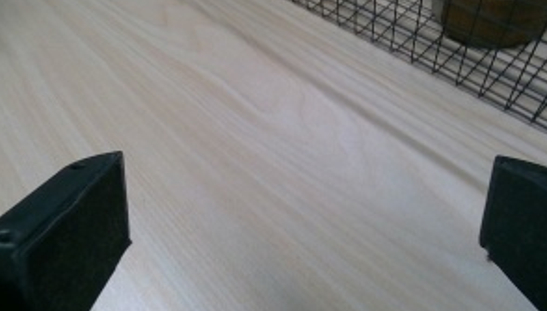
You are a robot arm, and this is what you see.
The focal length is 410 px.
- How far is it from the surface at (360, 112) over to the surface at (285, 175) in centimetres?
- Approximately 5.3cm.
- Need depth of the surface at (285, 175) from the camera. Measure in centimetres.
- Approximately 19.9cm.
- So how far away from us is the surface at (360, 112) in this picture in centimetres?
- Approximately 21.2cm.
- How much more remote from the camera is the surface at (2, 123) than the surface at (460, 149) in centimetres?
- Approximately 6.2cm.
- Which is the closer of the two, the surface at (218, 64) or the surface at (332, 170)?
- The surface at (332, 170).
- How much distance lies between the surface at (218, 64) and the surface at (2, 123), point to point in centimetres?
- Approximately 14.5cm.
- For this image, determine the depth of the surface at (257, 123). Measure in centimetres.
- Approximately 22.0cm.
